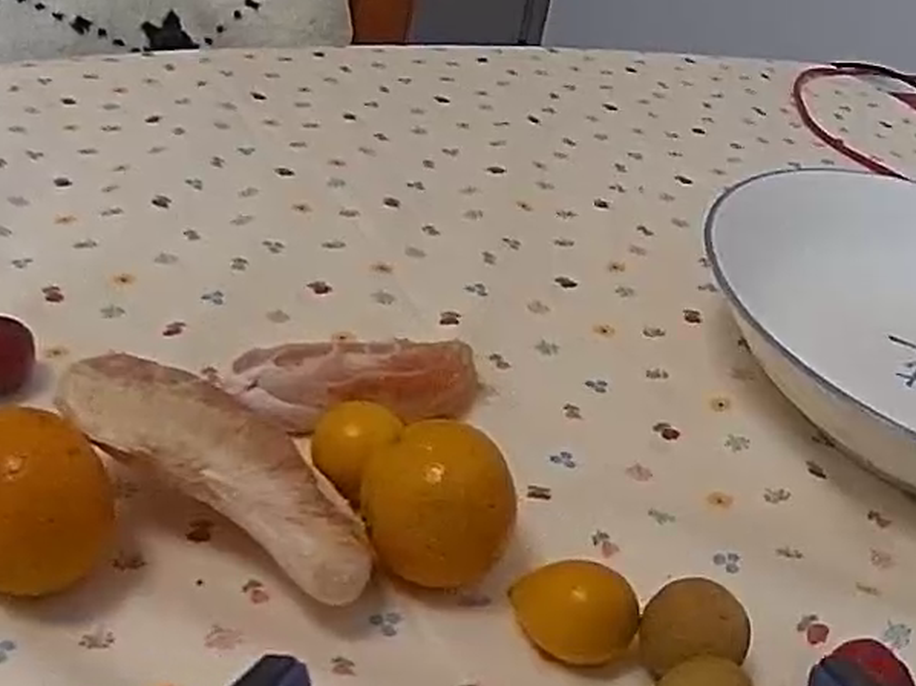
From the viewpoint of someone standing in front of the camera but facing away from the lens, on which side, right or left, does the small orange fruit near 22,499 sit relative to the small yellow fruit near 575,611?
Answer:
left
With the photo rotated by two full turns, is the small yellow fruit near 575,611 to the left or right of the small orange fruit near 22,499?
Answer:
right
